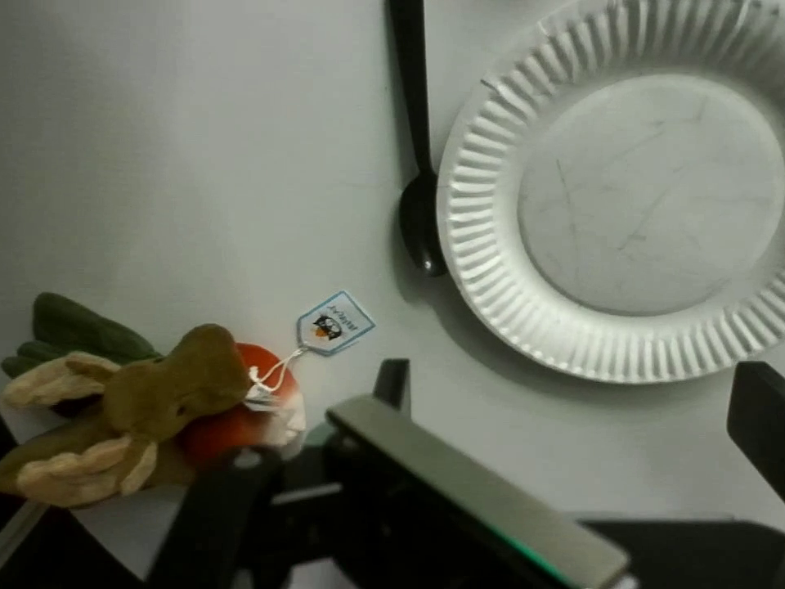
Q1. Who is nearer to the camera, the paper tag @ (335, 324) or the black spoon @ (419, 230)?
A1. the black spoon

Q2. Judging by the image, how wide do you think the paper tag @ (335, 324) is?
A2. approximately 0.035 meters

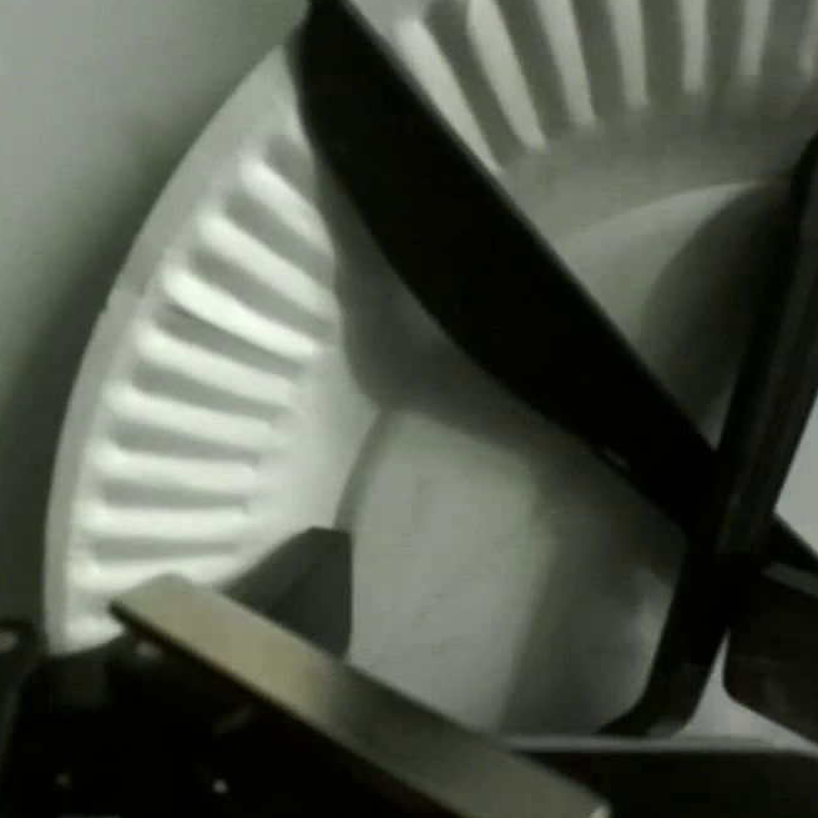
Q3. Judging by the image, how wide do you think the black knife @ (470, 256) is?
A3. approximately 0.020 meters

